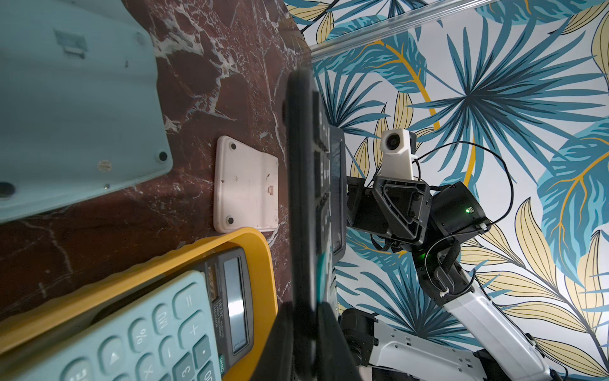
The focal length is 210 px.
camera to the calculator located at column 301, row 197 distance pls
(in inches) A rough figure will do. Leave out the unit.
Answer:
3
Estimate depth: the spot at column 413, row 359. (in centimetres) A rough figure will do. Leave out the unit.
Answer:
40
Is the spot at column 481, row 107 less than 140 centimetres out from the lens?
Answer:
yep
